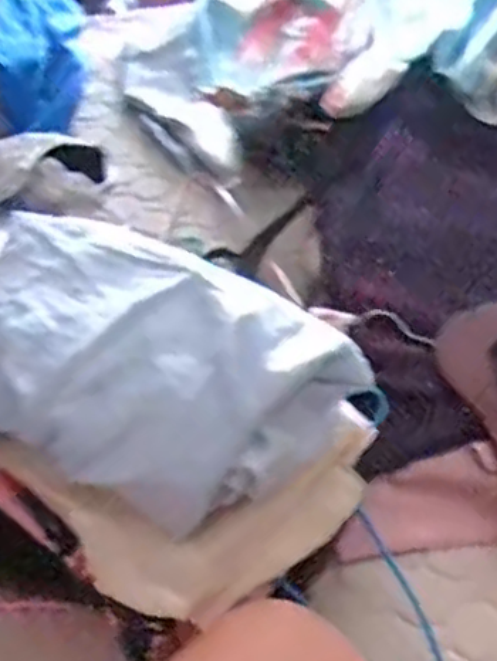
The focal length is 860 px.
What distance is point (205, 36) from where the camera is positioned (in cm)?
128.6

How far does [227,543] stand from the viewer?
21.04 inches

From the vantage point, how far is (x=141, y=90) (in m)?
1.184

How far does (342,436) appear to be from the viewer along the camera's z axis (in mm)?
594

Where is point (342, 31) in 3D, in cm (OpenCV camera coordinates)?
(12.7, -40.0, 122.1)

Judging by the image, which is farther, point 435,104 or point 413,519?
point 435,104

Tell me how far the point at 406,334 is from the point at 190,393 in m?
0.270

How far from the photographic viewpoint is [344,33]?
1.217m

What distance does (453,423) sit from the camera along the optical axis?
720 mm

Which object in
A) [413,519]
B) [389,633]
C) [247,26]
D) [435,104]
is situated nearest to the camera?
[389,633]

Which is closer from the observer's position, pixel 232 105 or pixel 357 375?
pixel 357 375

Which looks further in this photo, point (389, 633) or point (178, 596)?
point (389, 633)

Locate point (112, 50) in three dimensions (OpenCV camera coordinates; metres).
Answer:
(-0.199, -0.406, 1.303)

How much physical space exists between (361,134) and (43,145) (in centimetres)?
36.5

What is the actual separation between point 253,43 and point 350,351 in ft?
2.688

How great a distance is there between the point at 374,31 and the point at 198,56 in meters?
0.248

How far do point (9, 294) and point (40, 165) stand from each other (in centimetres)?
41.8

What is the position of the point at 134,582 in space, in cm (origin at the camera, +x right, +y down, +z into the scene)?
(-7.4, 16.4, 54.0)

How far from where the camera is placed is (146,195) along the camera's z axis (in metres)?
1.066

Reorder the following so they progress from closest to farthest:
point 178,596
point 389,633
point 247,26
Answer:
1. point 178,596
2. point 389,633
3. point 247,26

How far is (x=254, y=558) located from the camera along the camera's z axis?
54.4cm

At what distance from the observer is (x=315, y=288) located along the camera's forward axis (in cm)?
88.0

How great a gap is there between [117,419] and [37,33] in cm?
75.3
